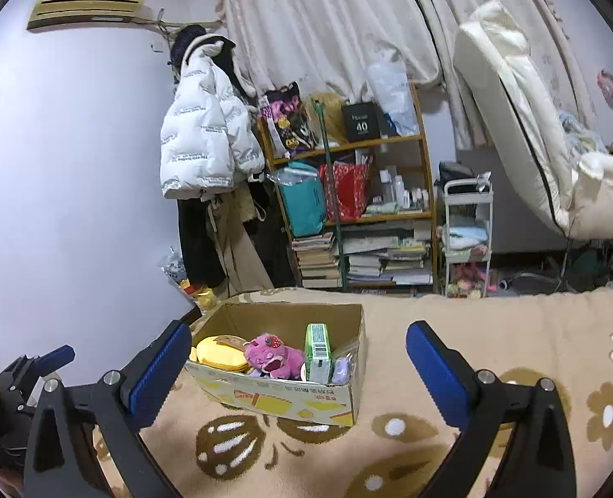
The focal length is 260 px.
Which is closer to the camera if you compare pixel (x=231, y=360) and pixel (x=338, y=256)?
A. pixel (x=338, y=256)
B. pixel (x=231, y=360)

B.

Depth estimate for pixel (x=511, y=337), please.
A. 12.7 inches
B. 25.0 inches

A.

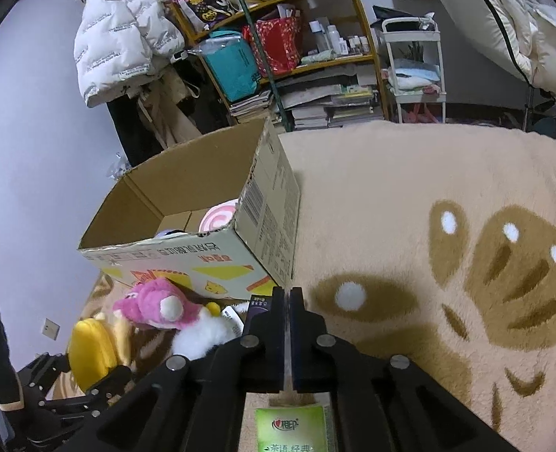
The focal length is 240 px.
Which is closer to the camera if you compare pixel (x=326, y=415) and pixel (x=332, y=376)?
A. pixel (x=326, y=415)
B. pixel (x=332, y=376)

B.

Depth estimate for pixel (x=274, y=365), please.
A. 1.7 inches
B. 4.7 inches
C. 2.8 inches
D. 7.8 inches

C.

